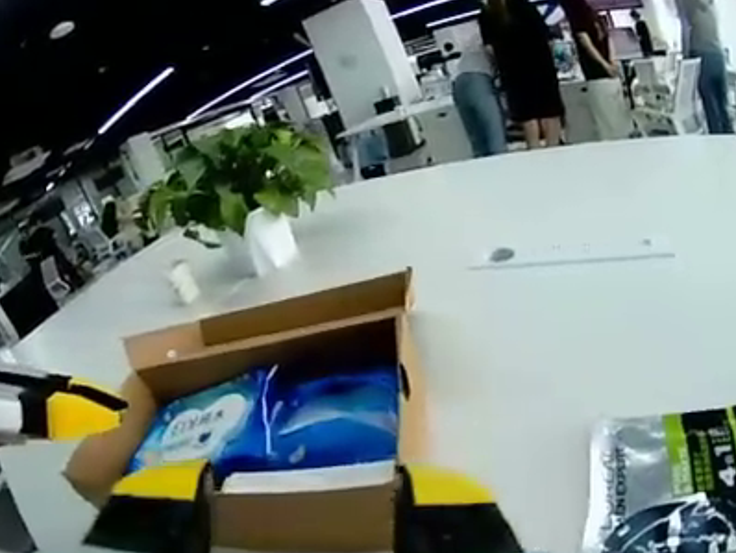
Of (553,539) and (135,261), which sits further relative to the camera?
(135,261)

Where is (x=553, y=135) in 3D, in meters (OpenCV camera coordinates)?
(1.374, -0.994, 2.462)

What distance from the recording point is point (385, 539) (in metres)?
0.204

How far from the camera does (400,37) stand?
5476 mm

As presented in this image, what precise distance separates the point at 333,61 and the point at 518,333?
584.4cm

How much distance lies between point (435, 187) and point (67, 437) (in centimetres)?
87.5

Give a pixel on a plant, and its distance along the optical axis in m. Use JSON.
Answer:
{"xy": [241, 182], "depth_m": 0.642}

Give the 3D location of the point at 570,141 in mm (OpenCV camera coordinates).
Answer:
(1589, -1015, 2581)

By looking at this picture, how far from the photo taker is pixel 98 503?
0.232 metres

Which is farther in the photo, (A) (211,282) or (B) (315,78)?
(B) (315,78)

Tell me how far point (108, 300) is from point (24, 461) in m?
0.768

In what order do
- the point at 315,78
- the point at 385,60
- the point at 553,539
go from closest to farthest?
the point at 553,539
the point at 385,60
the point at 315,78

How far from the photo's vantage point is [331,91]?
17.770 feet

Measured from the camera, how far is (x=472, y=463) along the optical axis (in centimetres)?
26.0

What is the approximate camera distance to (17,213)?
3968 mm

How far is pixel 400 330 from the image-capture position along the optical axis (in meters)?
0.281

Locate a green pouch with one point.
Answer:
(679,481)

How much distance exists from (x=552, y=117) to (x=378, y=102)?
10.819 ft

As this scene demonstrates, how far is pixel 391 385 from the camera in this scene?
0.280 meters

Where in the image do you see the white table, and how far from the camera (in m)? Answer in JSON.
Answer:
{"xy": [618, 309], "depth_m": 0.342}
